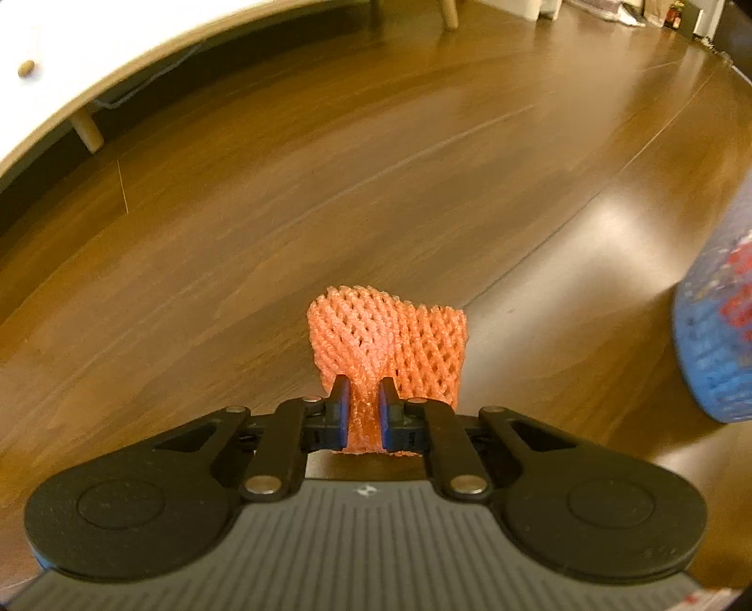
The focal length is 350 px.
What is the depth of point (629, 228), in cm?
26.6
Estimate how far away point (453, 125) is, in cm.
33.7
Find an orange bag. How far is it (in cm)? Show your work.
Position in the image: (369, 336)
Endpoints: (320, 371), (462, 364)
Apparent size = √((462 - 320)² + (371 - 364)²) = 142 px
True size ≈ 6.7 cm
Distance from the camera = focal length × true size / apparent size = 350 × 6.7 / 142 = 16.5 cm
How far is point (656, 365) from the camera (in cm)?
20.2
